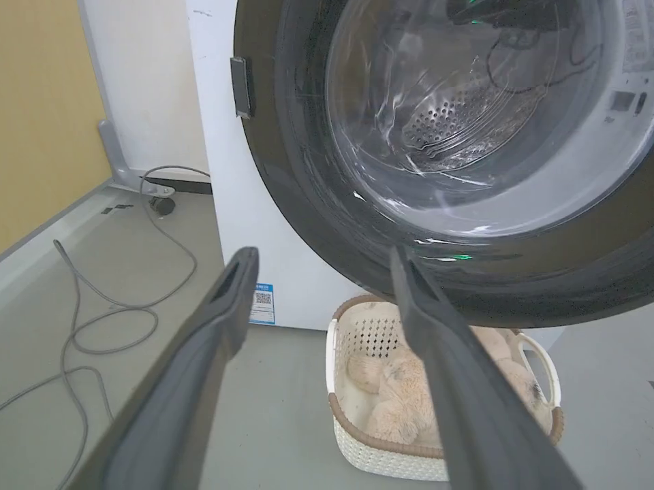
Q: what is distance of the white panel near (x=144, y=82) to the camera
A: 0.925 m
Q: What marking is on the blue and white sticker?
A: A QR code
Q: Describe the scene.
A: A white front-loading washing machine with a big round dark-rimmed door stands on a grey floor. Below the door is a white basket with a brown rim holding something fluffy and pale, and a grey cable lies loosely on the floor to the left. Two dark gripper fingers reach in from the bottom of the view.
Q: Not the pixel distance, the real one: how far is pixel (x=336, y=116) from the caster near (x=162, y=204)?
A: 0.778 m
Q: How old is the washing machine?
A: The photo doesn't show how old it is.
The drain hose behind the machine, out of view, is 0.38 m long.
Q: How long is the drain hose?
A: 0.38 m
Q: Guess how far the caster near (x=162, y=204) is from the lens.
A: 1.005 m
